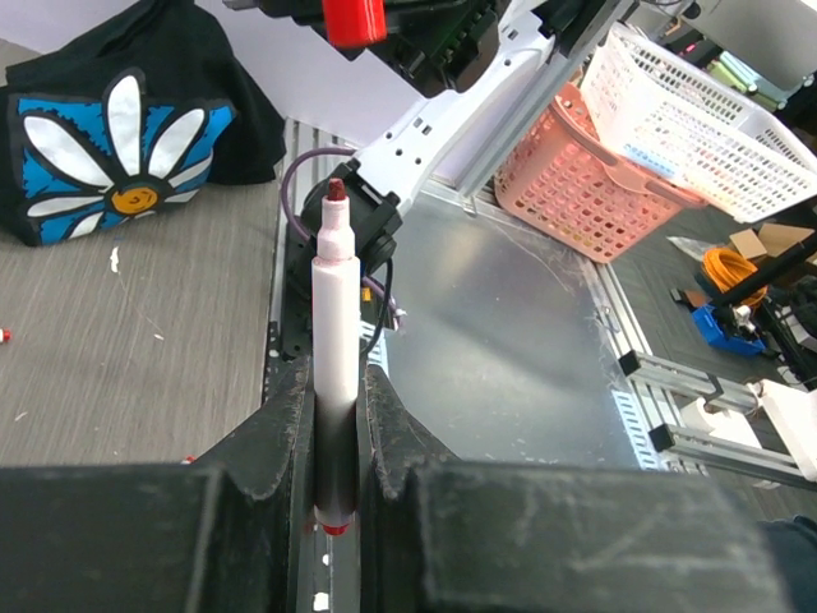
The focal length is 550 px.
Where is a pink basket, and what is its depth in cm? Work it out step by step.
Position in the image: (596, 201)
Endpoints: (527, 137), (642, 238)
Apparent size = sqrt((642 - 527)^2 + (238 - 137)^2) = 153 px
Actual size: about 24.4 cm
Distance from the camera = focal length * actual size / apparent size = 550 * 24.4 / 153 = 87.7 cm
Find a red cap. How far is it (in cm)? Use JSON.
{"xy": [368, 24], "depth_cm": 8.0}
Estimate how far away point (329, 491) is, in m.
0.117
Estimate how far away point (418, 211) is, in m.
0.782
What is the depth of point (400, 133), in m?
0.466
